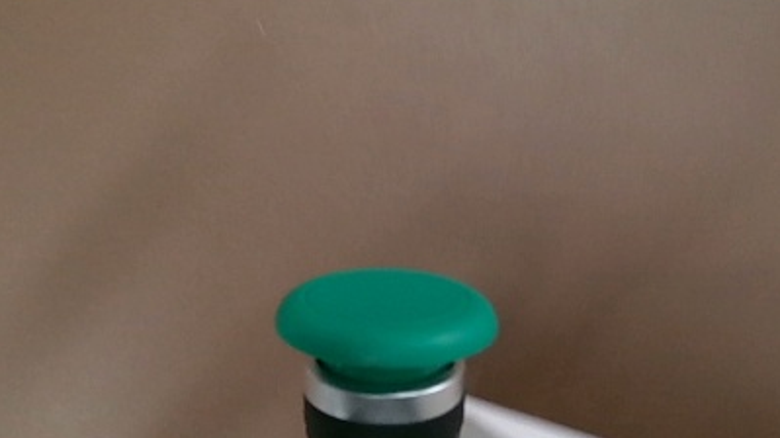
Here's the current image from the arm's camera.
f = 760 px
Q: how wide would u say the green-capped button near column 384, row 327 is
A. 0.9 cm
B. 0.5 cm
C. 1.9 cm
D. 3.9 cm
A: D.
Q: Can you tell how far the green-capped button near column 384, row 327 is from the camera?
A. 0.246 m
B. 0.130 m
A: B.
